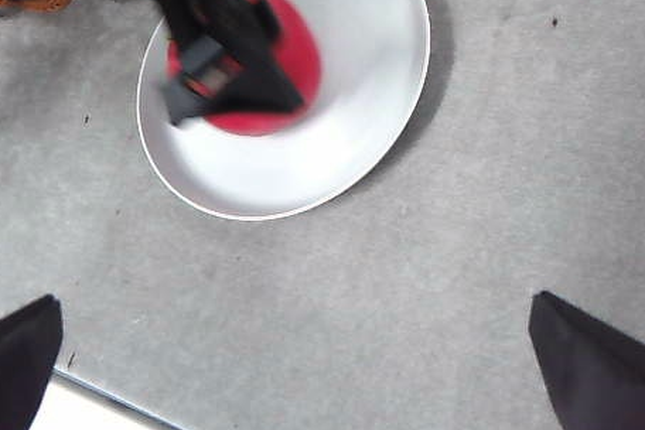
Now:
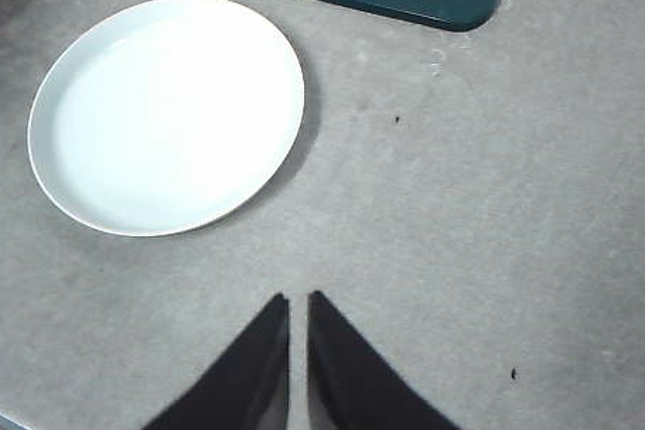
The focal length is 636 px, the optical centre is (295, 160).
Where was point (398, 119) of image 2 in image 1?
[556, 22]
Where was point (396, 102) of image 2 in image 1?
[550, 0]
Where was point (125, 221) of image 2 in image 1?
[252, 202]
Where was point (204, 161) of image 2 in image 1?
[325, 120]
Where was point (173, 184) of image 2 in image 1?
[296, 152]
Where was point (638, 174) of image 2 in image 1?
out of view
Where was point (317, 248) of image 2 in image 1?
[476, 202]
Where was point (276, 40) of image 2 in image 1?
out of view
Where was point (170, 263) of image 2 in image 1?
[308, 242]
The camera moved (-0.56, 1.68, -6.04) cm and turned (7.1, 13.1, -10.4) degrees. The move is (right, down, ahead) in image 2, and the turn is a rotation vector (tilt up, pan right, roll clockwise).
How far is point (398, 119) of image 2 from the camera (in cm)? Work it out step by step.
In image 1: (556, 22)
Lens distortion: small
With the camera's turn undone = (556, 22) rotated by (-7.1, -13.1, 10.4) degrees = (408, 142)
Shift in y = 142 - 119 = 23 px
Pixels from centre = 142 - 160 = -18 px
Depth = (focal length × move down - pixels from centre × move ahead) / shift = (636 × 1.68 - (-18) × (-6.04)) / 23 = (1068.48 - 108.72) / 23 = 959.76 / 23 = 41.7 cm
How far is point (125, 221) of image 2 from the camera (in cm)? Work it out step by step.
In image 1: (252, 202)
Lens distortion: small
With the camera's turn undone = (252, 202) rotated by (-7.1, -13.1, 10.4) degrees = (85, 263)
Shift in y = 263 - 221 = 42 px
Pixels from centre = 263 - 160 = 103 px
Depth = (focal length × move down - pixels from centre × move ahead) / shift = (636 × 1.68 - 103 × (-6.04)) / 42 = (1068.48 - (-622.12)) / 42 = 1690.6 / 42 = 40.3 cm
